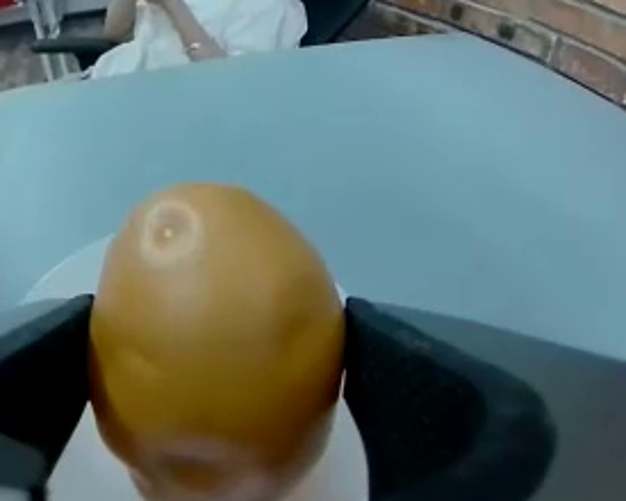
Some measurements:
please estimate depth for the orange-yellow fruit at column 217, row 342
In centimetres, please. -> 7.4 centimeters
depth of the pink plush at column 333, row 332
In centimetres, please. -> Can't see any pink plush
